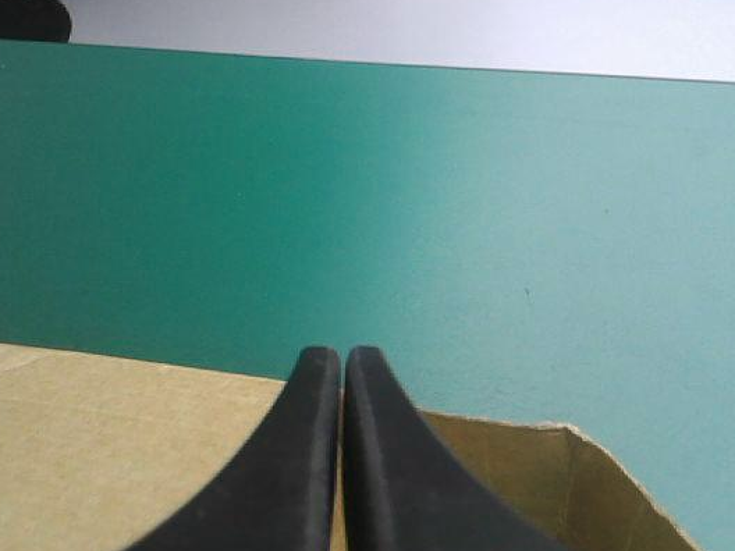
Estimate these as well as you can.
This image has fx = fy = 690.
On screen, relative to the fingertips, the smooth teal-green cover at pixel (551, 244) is higher.
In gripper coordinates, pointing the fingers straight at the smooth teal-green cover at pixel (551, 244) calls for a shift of 157 millimetres to the right and 123 millimetres down.
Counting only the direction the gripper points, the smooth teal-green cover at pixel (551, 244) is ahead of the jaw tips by 358 millimetres.
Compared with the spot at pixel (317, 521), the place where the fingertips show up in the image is higher.
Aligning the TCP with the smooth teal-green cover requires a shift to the right.
